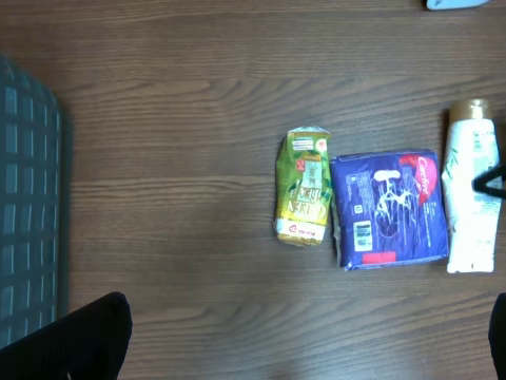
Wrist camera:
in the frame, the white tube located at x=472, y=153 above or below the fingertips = above
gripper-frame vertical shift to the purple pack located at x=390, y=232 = down by 5.3 inches
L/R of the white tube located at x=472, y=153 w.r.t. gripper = right
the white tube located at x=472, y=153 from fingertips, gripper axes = right by 8.0 inches, down by 2.6 inches and forward by 12.4 inches
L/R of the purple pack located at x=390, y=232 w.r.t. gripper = right
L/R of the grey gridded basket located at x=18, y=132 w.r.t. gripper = left
